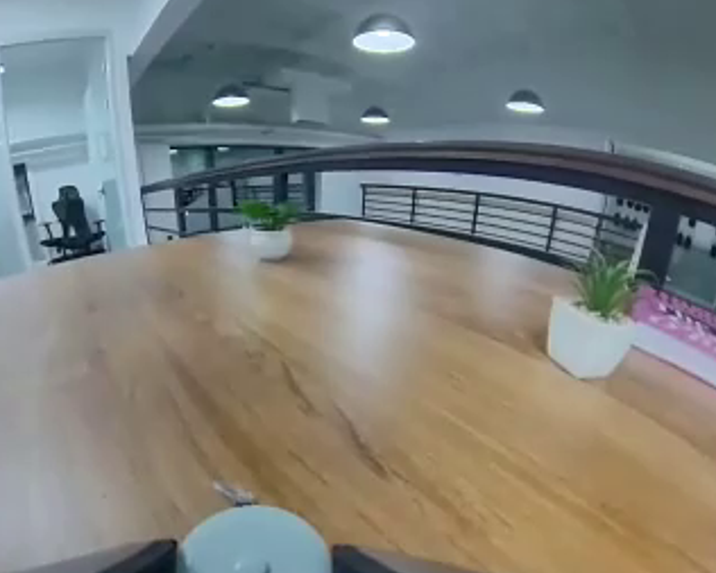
Prompt: Nearer to camera: point (186, 116), or point (177, 449)?
Response: point (177, 449)

Prompt: If you measured from the camera, how much farther would point (472, 411) be than point (254, 447)? No need to be exact. Say it as you would aloud.
Response: two inches

Prompt: Depth-wise, which is further back, point (486, 358) or point (433, 483)?
Response: point (486, 358)

Prompt: Where along the depth axis is point (513, 112), counting from the camera? No need to be exact. Say it as you would aloud.
Response: two hundred twenty-seven inches

Prompt: Find the real distance, not the image one, between point (513, 112) and point (254, 447). No need to be exact. Say it as you would aloud.
Response: two hundred seventy-three inches

Prompt: Measure how far point (472, 411) and point (177, 449) are from each other. No need to be exact. Say it as you would aloud.
Response: six inches

